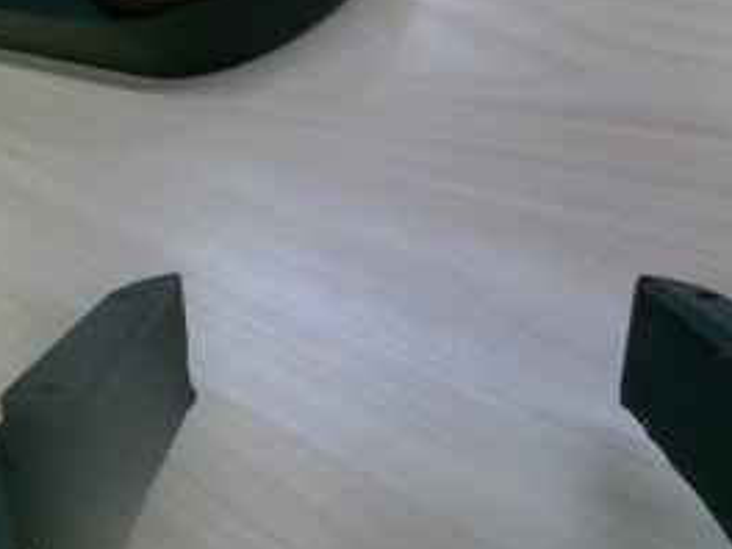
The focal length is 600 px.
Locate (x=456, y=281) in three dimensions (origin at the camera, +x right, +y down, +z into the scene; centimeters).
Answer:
(2.4, 0.2, 16.5)

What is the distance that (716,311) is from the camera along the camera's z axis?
0.084m

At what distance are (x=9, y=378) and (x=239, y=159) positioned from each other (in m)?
0.104

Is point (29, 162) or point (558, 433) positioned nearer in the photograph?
point (558, 433)

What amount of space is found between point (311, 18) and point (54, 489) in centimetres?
19.9

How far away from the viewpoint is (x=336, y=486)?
0.149 meters

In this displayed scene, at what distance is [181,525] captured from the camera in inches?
6.10

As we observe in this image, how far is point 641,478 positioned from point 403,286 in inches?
2.91

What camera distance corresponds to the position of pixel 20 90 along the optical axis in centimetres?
26.7

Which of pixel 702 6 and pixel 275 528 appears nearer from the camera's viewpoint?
pixel 275 528

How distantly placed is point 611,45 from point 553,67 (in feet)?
0.060

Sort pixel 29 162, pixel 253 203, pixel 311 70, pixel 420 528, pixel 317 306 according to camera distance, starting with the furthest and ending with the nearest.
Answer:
pixel 29 162 > pixel 311 70 > pixel 253 203 > pixel 317 306 > pixel 420 528

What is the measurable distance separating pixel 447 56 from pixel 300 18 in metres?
0.060

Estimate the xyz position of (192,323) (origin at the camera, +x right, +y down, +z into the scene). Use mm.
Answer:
(-53, 15, 183)

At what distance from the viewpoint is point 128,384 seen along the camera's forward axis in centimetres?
7.6

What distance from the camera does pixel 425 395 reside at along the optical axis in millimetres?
153

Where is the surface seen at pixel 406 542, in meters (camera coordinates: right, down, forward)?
(0.009, 0.061, 0.139)

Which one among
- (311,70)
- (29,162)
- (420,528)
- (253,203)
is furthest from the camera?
(29,162)

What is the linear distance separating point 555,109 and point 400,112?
0.159 feet

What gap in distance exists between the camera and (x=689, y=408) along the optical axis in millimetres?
85

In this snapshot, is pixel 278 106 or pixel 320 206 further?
pixel 278 106

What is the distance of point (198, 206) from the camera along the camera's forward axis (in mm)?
203

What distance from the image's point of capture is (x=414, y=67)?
204 mm
